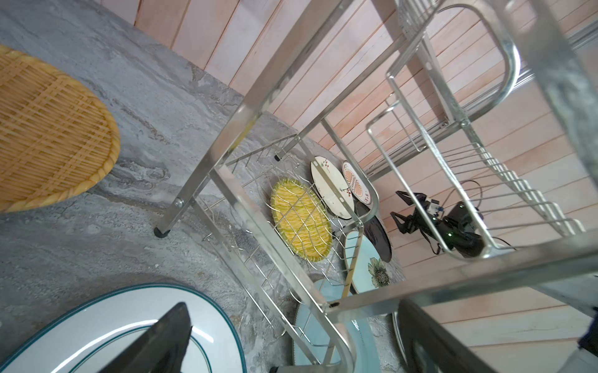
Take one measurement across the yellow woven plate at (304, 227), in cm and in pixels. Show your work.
True size: about 17.5 cm
Opposite edges: (278, 182), (325, 257)
Size in pixels = sqrt((325 - 278)^2 + (257 - 182)^2) = 89 px
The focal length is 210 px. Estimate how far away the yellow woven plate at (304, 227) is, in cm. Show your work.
Depth = focal length * true size / size in pixels = 210 * 17.5 / 89 = 41.3 cm
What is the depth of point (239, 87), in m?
0.552
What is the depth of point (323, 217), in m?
0.499
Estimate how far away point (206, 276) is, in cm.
27.5
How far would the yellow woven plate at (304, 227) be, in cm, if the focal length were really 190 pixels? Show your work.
Depth = focal length * true size / size in pixels = 190 * 17.5 / 89 = 37.4 cm
